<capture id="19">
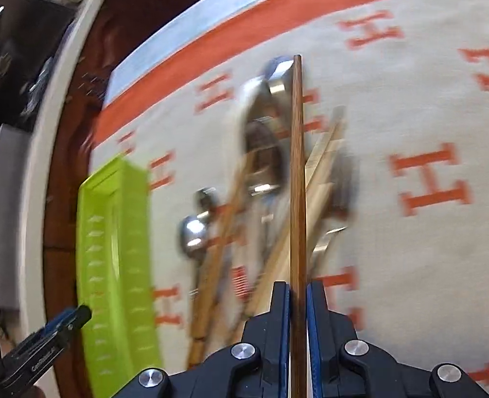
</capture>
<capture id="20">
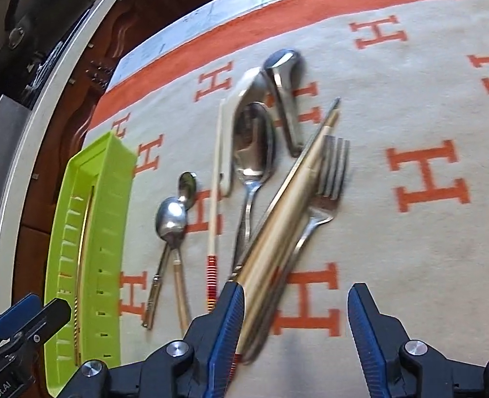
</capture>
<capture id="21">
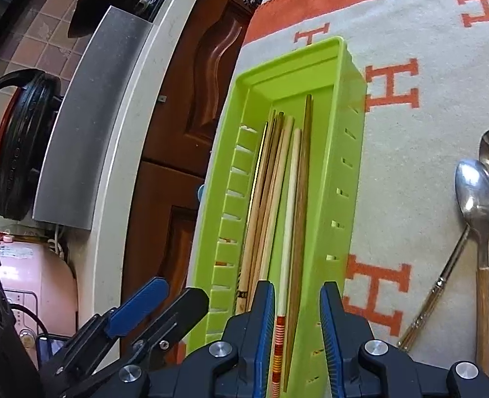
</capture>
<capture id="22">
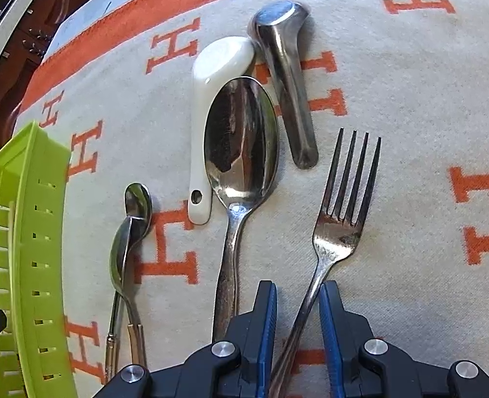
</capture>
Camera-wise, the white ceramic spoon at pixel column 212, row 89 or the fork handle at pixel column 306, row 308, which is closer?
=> fork handle
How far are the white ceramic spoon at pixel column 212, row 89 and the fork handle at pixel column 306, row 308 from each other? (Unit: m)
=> 0.118
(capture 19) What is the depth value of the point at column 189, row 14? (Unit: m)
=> 0.440
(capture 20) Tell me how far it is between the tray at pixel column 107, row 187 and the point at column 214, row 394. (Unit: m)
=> 0.266
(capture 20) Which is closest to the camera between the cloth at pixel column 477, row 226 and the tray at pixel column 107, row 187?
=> cloth
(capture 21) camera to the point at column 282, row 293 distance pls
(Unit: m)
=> 0.214
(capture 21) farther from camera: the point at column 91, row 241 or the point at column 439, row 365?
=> point at column 91, row 241
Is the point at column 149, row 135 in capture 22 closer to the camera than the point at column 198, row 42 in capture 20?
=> yep
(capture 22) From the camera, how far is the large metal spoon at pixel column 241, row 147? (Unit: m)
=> 0.134
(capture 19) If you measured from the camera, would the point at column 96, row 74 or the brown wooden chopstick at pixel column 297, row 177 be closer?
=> brown wooden chopstick at pixel column 297, row 177
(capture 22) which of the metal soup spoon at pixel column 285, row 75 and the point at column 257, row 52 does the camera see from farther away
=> point at column 257, row 52
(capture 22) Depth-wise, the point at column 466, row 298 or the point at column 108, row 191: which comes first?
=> point at column 466, row 298
